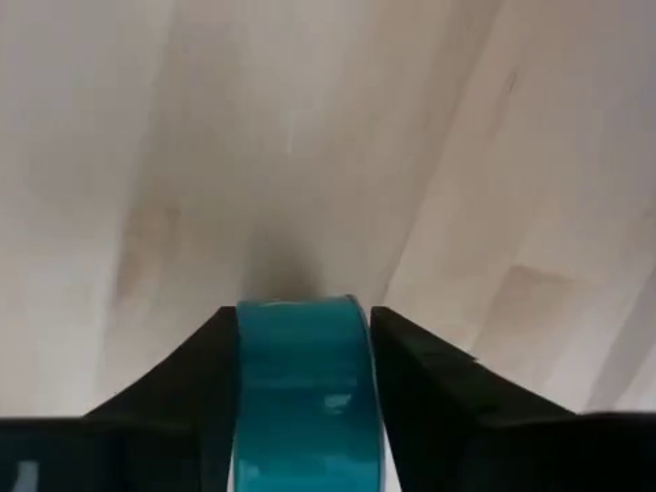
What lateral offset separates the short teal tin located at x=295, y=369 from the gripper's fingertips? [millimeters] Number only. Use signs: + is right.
-4
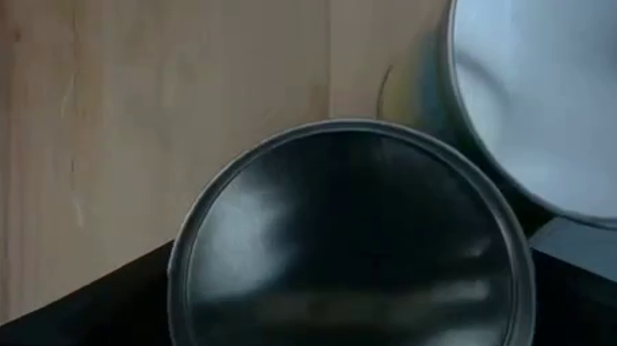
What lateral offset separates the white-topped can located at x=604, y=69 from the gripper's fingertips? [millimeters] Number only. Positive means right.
42
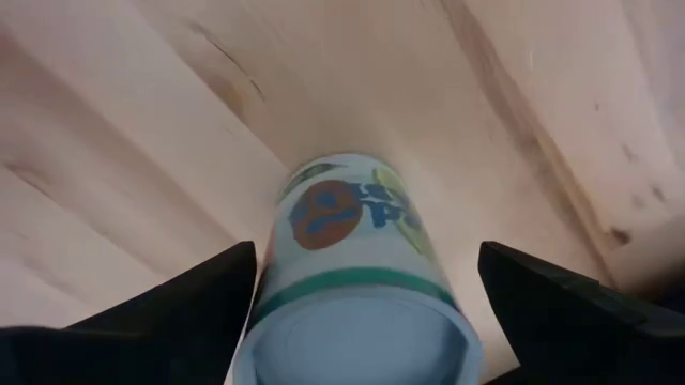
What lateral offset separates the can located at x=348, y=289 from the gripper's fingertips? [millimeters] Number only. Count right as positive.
-9
